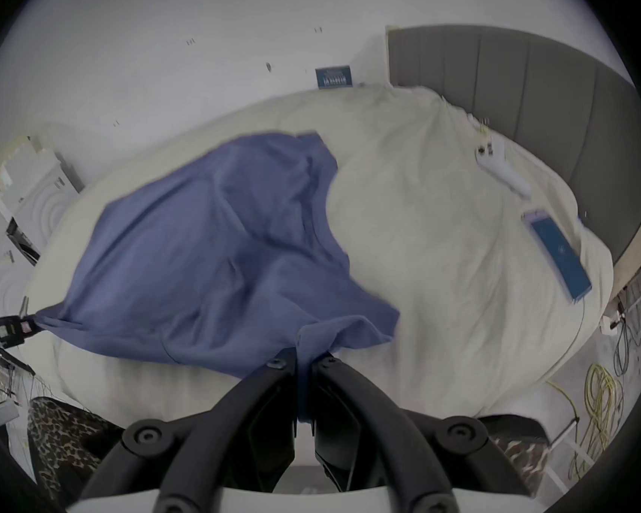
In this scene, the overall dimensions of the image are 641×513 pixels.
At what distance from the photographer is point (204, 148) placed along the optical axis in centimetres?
49.7

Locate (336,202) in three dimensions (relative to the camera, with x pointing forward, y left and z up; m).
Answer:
(0.276, -0.021, 0.072)

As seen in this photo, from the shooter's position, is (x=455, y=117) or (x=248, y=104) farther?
(x=248, y=104)

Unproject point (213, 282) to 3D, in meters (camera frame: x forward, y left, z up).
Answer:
(0.225, 0.123, -0.030)

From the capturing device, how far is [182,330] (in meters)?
0.189

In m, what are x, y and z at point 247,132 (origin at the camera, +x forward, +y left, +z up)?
(0.502, 0.195, 0.342)

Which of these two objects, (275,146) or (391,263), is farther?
(275,146)

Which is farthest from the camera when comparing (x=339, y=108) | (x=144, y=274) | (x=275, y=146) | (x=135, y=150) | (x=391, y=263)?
(x=135, y=150)

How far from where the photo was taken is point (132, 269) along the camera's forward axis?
242mm

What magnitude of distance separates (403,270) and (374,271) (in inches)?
1.21

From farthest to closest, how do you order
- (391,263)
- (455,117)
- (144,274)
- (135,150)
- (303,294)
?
(135,150)
(455,117)
(144,274)
(391,263)
(303,294)

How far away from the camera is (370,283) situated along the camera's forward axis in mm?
206

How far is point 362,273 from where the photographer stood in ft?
0.699

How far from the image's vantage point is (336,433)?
6.6cm

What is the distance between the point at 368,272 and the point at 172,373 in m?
0.238

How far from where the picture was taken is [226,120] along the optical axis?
0.677 m

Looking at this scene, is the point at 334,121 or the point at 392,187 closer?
the point at 392,187

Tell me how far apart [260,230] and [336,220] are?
0.095m

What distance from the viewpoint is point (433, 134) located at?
351mm

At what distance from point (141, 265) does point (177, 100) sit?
1.098 metres

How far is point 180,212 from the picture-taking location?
0.993ft

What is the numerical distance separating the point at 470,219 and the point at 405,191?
0.315ft

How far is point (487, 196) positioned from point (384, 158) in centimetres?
17.6
